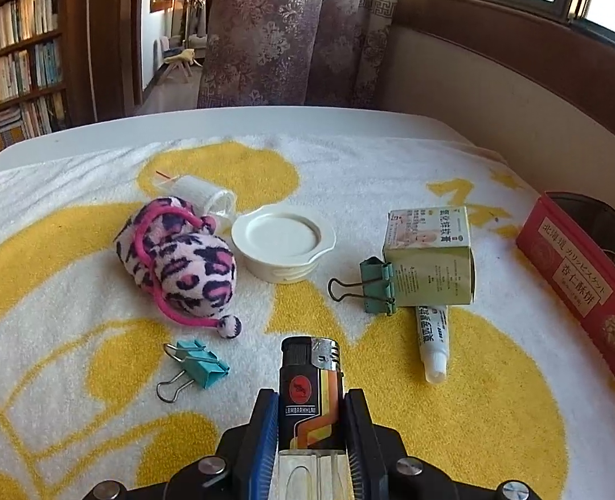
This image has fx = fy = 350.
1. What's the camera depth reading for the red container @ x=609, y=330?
approximately 7.6 in
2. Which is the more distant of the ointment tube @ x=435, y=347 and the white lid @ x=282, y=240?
the white lid
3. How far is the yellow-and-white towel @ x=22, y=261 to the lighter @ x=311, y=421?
approximately 9.7 in
